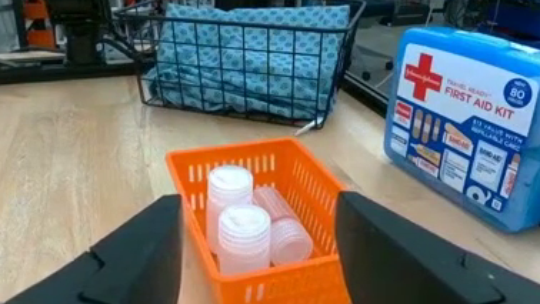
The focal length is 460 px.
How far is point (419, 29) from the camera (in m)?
0.415
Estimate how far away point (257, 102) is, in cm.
55.5
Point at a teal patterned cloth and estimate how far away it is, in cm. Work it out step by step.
Pixel: (242, 67)
Edge pixels: (157, 48), (336, 63)
Apparent size = √((336 − 157)² + (63 − 48)²) = 180 px
Physical size ≈ 21.8 cm
Distance = focal length × physical size / apparent size = 460 × 21.8 / 180 = 55.7 cm
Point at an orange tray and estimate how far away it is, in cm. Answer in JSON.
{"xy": [286, 293], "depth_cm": 26.4}
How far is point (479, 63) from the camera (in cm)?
35.6
